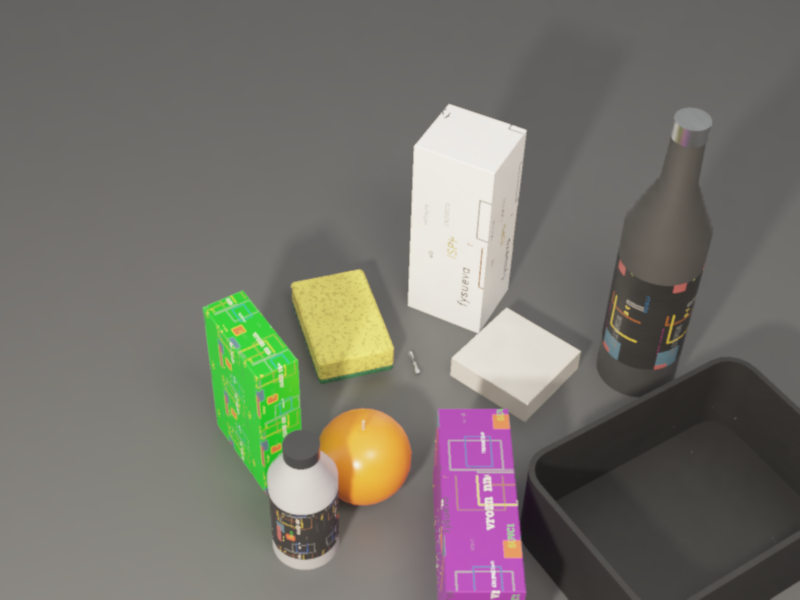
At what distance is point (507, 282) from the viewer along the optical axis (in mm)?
1313

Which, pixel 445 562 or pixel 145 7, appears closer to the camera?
pixel 445 562

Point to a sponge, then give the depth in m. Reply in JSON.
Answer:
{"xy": [342, 326], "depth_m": 1.243}

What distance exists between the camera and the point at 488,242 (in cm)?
119.6

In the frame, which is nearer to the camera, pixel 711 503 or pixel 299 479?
pixel 299 479

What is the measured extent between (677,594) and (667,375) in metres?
0.223

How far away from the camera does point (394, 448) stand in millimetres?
1097

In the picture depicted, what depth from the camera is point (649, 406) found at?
112.5 centimetres

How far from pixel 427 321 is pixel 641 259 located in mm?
260

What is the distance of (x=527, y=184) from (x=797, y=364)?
357mm

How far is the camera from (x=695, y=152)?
1.046m

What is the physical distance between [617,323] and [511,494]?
0.758ft

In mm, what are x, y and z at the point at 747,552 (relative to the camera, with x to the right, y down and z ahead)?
(296, 215, 1108)

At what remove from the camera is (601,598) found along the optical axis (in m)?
1.022

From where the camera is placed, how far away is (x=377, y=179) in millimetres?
1440

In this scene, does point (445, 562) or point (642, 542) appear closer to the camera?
point (445, 562)

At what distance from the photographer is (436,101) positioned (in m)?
1.540

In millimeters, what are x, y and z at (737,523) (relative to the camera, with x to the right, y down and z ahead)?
(293, 194, 1129)
